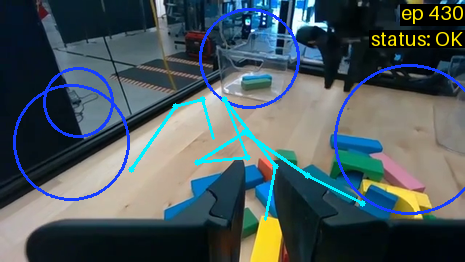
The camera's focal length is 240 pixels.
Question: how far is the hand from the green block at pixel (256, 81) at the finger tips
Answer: About 446 millimetres.

